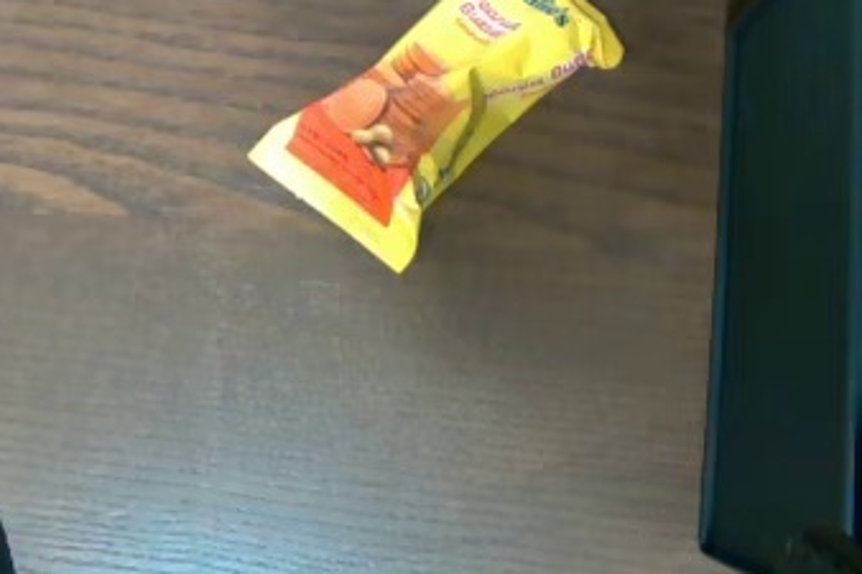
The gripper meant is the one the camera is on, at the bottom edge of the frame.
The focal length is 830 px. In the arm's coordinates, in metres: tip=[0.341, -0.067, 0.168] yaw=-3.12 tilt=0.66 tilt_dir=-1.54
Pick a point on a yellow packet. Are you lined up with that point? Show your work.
Yellow packet: at (383, 141)
Spot straight below the gripper: (385, 482)
Offset right in the image ≈ -0.002 m
Offset up in the image ≈ 0.104 m
Image right, in the arm's axes = (cos(yaw), sin(yaw)) = (cos(-3.12), sin(-3.12)) = (-1.000, -0.022)
Image up, in the arm's axes = (-sin(yaw), cos(yaw)) = (0.022, -1.000)
Move = offset right × image right + offset up × image up = -0.002 × (-1.000, -0.022) + 0.104 × (0.022, -1.000) = (0.004, -0.104) m
New position = tip + move = (0.341, -0.067) + (0.004, -0.104) = (0.345, -0.171) m
Distance to move = √(0.004² + (-0.104)²) = 0.104 m
Lined up (within 0.02 m)? 0.104 ≥ 0.02, so no
